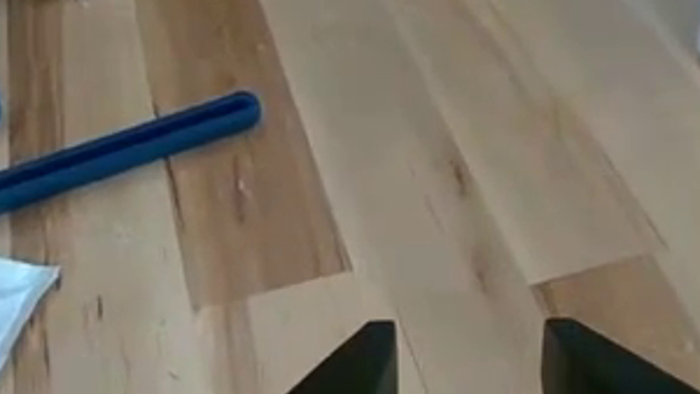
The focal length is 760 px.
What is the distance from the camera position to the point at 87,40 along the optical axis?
0.886 ft

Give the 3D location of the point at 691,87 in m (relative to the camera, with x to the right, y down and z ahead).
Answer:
(0.118, -0.038, 0.252)

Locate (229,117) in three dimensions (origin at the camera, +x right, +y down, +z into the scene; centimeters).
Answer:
(-3.6, -2.4, 23.4)

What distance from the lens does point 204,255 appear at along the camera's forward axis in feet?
0.691

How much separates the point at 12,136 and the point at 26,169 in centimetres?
2.6

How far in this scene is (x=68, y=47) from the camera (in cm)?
26.8

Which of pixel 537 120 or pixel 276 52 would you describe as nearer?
pixel 537 120

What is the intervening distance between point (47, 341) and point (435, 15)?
171mm

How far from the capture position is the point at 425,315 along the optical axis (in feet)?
0.646

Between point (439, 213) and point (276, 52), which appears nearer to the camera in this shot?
point (439, 213)

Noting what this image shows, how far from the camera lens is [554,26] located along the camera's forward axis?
274mm

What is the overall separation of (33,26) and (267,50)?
0.084m

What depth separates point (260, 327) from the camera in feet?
0.642

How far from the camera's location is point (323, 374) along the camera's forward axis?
0.085 meters

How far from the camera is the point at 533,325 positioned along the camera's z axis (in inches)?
7.64

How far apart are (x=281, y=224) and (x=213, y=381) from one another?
0.050m

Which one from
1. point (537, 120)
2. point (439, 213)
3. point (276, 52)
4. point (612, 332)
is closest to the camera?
point (612, 332)

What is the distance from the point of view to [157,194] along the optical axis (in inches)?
8.87

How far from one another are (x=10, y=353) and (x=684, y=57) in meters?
0.233

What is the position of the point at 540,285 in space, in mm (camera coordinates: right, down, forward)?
(52, 24, 202)

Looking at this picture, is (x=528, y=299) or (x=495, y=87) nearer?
(x=528, y=299)

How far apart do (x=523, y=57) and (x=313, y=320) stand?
0.415 ft

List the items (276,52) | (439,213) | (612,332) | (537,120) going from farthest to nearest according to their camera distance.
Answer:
(276,52) > (537,120) > (439,213) > (612,332)
